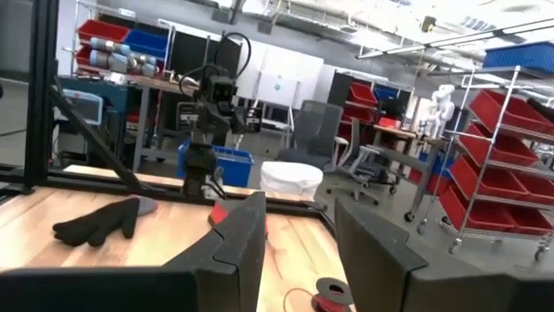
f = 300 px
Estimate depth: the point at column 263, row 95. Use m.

About 4.954 meters

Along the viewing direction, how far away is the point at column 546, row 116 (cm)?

About 275.4 centimeters

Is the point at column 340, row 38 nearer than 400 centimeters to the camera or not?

Nope

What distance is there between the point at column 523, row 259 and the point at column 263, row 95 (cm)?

About 393.2 centimeters

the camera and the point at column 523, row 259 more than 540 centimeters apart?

Nope

